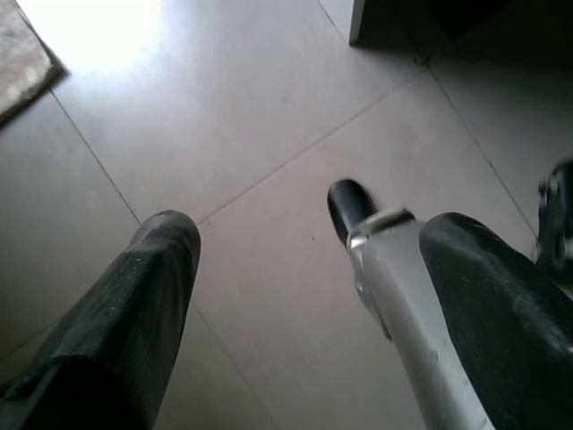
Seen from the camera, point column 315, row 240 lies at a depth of 652 mm.
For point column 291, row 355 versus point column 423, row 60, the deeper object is point column 291, row 355.
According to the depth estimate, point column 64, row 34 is 659 mm from the camera.
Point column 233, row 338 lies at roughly 694 mm from the camera.
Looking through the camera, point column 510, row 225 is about 612 mm away.
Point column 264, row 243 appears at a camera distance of 664 mm.
